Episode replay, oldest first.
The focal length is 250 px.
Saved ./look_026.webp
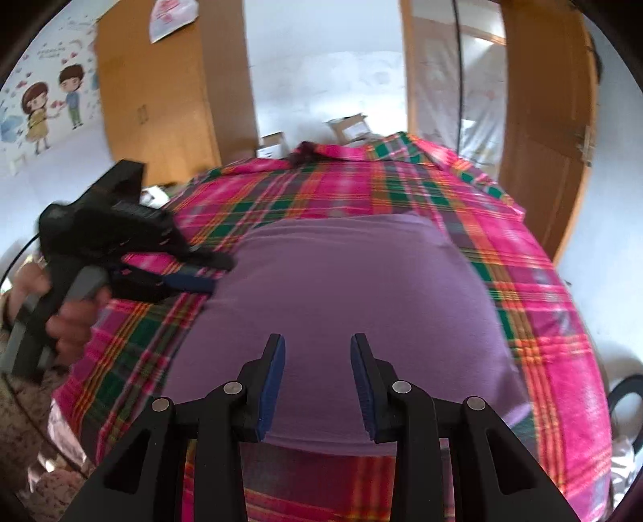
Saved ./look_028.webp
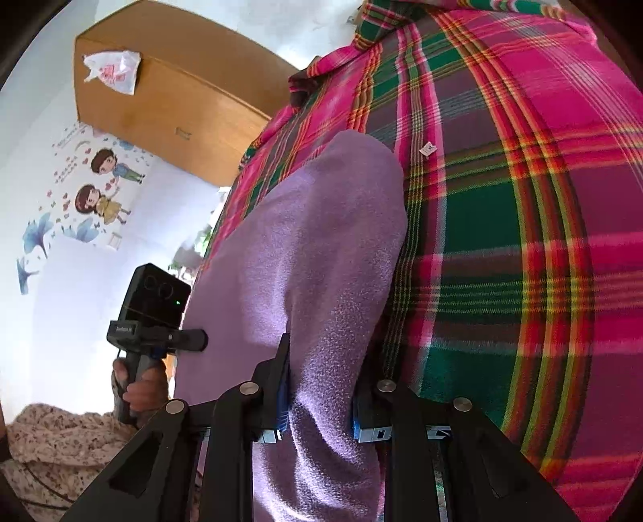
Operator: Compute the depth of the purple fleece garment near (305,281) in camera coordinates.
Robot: About 4.5 in
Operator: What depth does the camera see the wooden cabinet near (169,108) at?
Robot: About 35.1 in
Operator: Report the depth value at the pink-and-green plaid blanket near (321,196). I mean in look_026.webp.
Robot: About 16.1 in
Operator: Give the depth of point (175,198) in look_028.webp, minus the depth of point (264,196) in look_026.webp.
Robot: 38.6 in
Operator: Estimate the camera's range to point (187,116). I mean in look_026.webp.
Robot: About 34.1 in
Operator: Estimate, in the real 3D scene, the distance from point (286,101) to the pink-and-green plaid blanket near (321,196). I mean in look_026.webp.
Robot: About 51.3 in
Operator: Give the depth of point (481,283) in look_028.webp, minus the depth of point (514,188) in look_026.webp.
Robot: -44.8 in
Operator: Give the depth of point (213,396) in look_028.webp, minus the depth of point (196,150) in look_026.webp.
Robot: -32.9 in
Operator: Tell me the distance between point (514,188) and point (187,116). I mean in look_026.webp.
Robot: About 78.0 in
